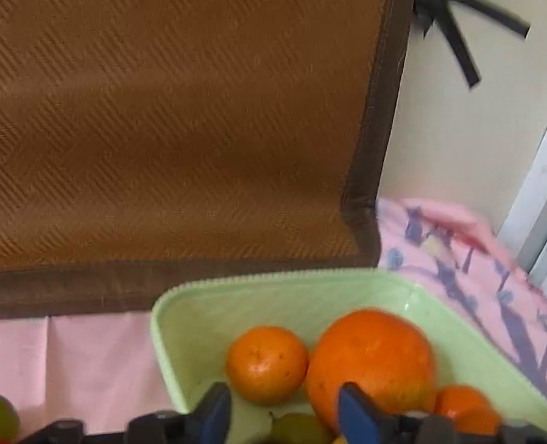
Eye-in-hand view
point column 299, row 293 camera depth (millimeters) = 252
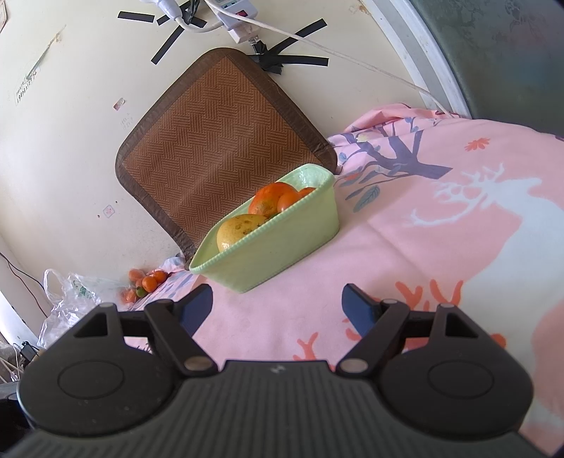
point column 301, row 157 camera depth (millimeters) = 498
